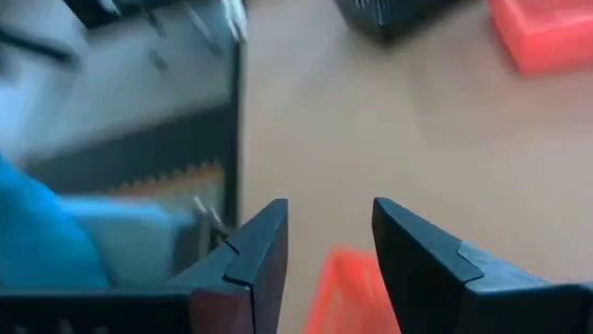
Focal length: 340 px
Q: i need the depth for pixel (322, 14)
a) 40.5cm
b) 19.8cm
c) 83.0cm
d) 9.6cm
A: a)
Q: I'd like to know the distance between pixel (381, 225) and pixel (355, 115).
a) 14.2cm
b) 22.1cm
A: b)
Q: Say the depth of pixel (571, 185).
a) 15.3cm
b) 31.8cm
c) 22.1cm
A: c)
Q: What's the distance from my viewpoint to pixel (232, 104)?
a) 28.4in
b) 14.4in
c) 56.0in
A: b)
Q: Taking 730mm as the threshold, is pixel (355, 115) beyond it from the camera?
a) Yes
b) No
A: b)
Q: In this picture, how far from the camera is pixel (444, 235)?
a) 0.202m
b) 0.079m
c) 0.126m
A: b)
